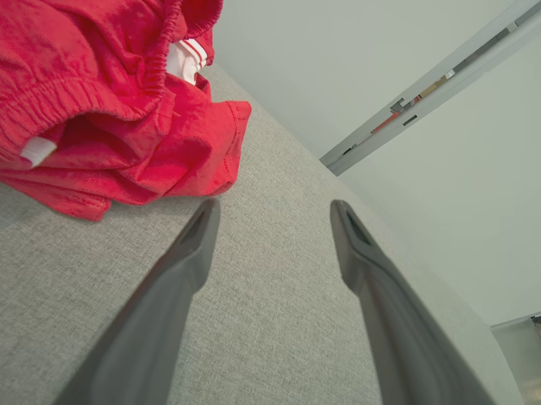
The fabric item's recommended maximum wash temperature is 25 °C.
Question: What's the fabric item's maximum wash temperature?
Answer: Its recommended maximum wash temperature is 25 °C.

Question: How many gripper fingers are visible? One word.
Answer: Two

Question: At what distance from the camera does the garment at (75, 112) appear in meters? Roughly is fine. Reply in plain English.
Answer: About 0.10 m from the camera.

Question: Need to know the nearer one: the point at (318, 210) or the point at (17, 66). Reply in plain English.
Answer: The point at (17, 66), by the look of it.

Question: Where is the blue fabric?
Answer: The fabric is red, at the upper left.

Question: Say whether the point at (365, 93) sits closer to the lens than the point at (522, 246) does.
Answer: Yes

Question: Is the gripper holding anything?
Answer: No, it's empty.

